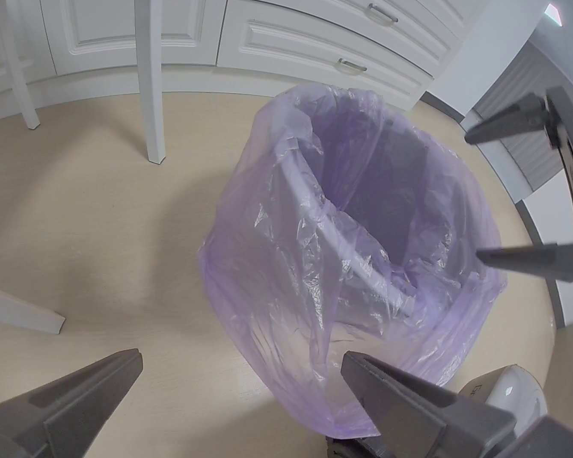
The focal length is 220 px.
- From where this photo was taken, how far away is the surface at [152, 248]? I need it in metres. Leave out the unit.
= 0.291
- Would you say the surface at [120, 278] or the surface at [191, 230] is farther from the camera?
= surface at [191, 230]
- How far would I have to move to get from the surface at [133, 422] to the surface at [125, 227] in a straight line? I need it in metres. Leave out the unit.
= 0.284
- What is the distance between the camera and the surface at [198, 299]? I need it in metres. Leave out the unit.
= 0.285
